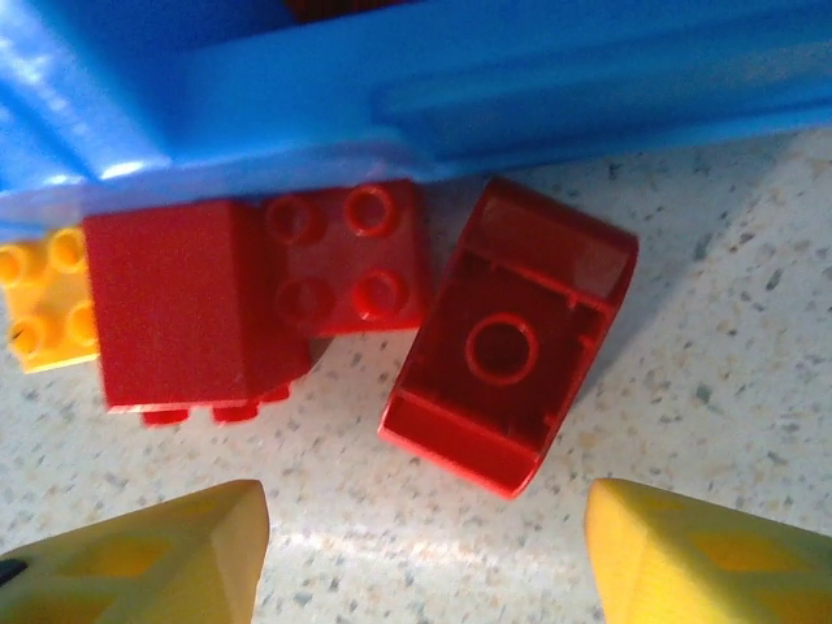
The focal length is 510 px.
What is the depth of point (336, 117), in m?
0.064
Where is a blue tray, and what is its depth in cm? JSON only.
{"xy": [520, 91], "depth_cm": 6.2}
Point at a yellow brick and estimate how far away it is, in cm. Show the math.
Position in the image: (46, 299)
Edges: (38, 241), (58, 367)
Size in pixels = √((58 − 38)² + (367 − 241)²) = 128 px
True size ≈ 2.8 cm
Distance = focal length × true size / size in pixels = 510 × 2.8 / 128 = 11.2 cm
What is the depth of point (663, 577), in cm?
6.6
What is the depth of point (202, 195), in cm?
8.9
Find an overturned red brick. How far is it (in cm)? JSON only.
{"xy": [510, 351], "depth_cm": 9.8}
